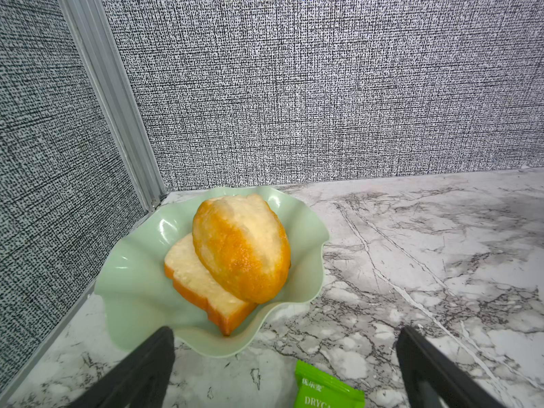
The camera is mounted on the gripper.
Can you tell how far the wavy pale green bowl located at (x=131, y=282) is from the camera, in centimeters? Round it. about 23 cm
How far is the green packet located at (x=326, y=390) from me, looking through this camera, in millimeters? about 162 mm
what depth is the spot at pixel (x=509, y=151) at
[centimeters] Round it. about 48 cm
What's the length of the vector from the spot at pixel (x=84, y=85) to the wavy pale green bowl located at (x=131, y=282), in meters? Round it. about 0.31 m
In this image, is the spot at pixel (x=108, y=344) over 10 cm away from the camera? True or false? true
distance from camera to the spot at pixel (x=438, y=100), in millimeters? about 444 mm
